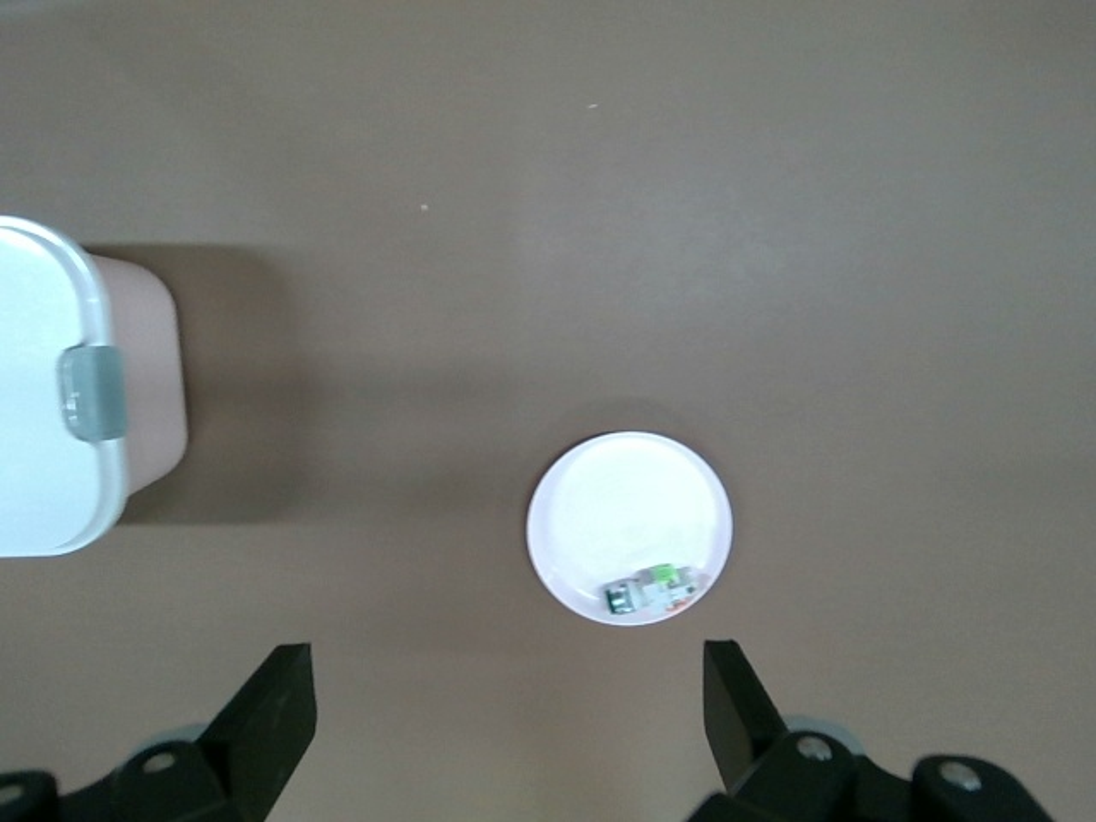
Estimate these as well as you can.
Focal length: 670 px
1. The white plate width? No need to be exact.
About 19 cm.
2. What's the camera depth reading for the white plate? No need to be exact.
About 61 cm.
